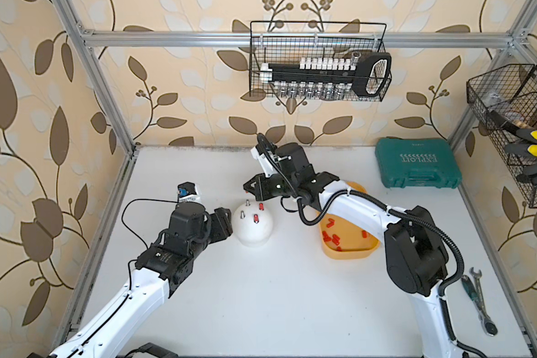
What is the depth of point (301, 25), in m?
0.924
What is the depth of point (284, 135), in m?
1.234
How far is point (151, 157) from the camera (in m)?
1.218
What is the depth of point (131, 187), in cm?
112.6
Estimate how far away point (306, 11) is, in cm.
89.5
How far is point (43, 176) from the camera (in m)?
0.801
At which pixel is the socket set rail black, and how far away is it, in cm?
(368, 74), 85.6 cm
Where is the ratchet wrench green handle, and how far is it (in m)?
(472, 285), 0.893 m
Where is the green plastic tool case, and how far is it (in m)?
(404, 162), 1.125 m
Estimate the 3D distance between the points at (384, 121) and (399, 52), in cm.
26.0
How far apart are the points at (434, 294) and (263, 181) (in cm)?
43.9
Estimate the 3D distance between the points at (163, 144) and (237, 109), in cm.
32.8
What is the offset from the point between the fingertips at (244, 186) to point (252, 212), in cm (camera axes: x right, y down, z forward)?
2.4, 7.1, -2.6
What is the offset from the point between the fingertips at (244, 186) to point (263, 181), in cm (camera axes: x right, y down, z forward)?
5.6, -1.4, -9.0
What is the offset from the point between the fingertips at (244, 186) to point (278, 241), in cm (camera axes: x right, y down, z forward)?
9.6, 16.5, 6.2
